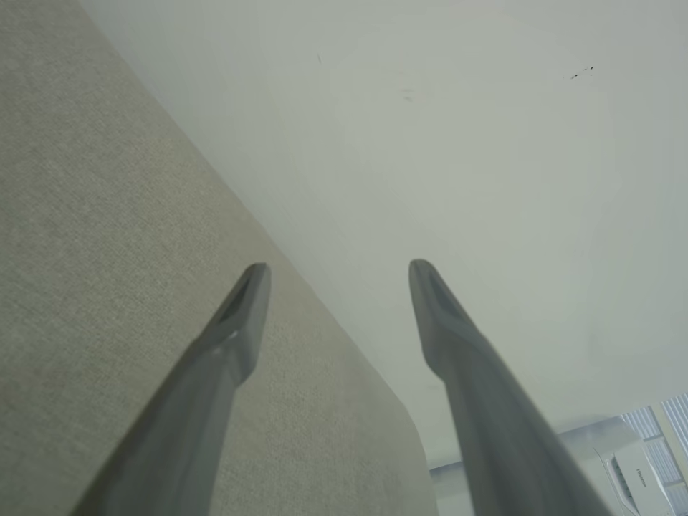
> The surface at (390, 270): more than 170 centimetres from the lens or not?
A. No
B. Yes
A
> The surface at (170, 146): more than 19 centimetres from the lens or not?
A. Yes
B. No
A
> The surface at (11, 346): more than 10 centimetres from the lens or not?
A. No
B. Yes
B
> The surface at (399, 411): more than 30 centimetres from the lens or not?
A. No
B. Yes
B
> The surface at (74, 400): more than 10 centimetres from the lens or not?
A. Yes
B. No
A
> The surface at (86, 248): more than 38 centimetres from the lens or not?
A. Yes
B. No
B
